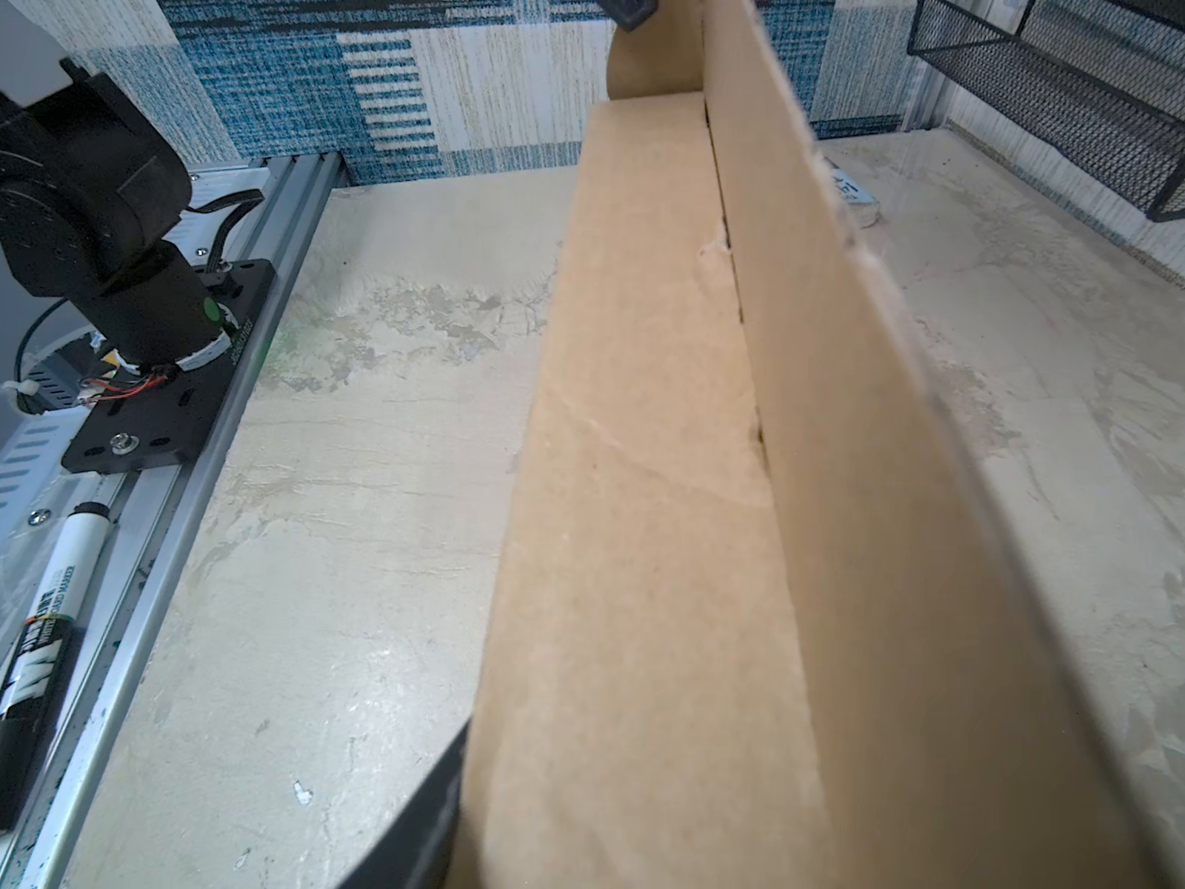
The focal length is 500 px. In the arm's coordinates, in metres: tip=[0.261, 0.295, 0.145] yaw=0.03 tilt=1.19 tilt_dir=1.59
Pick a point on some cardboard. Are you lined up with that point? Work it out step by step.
Cardboard: at (773, 754)
Going straight down, the gripper lands at: (634, 724)
Error right in the image ≈ 0.018 m
Error up in the image ≈ -0.011 m
Image right, in the arm's axes = (cos(yaw), sin(yaw)) = (cos(0.03), sin(0.03)) = (1.000, 0.030)
Image up, in the arm's axes = (-sin(yaw), cos(yaw)) = (-0.030, 1.000)
Move = error right × image right + error up × image up = 0.018 × (1.000, 0.030) + (-0.011) × (-0.030, 1.000) = (0.018, -0.010) m
Target = tip + move = (0.261, 0.295) + (0.018, -0.010) = (0.279, 0.285) m
Length of the move = √(0.018² + (-0.010)²) = 0.021 m
Lined up (within 0.02 m)? 0.021 ≥ 0.02, so no
